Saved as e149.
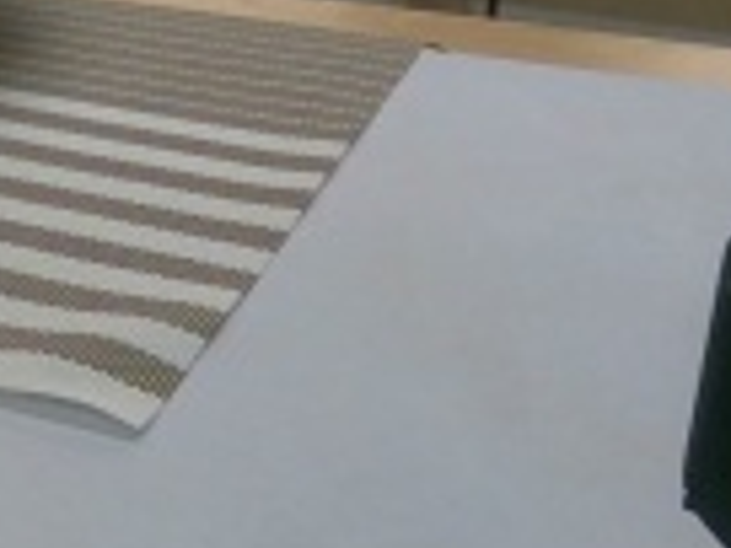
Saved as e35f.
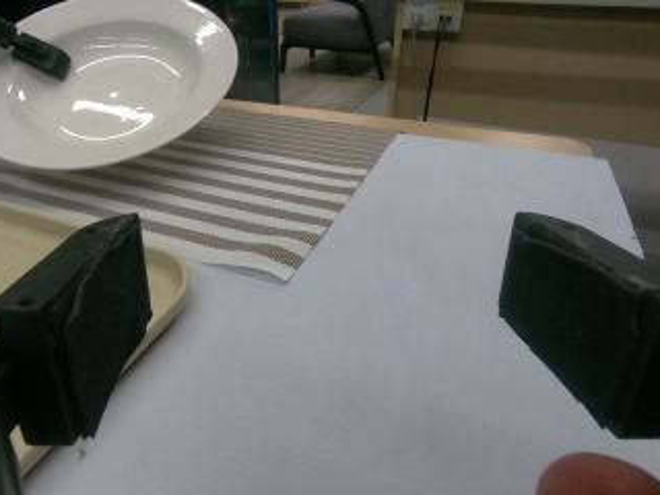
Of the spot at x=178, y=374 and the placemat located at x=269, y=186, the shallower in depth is the spot at x=178, y=374.
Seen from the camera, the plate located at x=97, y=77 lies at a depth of 38 cm.
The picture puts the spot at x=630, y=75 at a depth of 134 cm.
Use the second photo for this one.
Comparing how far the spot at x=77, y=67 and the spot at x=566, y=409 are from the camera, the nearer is the spot at x=566, y=409.
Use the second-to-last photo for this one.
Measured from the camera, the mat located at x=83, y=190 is 32 cm away.
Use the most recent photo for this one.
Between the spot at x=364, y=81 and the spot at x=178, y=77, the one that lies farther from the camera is the spot at x=364, y=81.
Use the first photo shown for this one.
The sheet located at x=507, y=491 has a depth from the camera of 23 cm.
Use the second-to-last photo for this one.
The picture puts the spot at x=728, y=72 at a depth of 49 cm.
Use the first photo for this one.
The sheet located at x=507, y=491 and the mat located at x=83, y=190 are 15 cm apart.
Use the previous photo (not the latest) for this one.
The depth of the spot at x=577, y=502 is 23 cm.
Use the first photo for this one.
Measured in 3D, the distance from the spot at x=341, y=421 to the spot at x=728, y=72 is 30 cm.
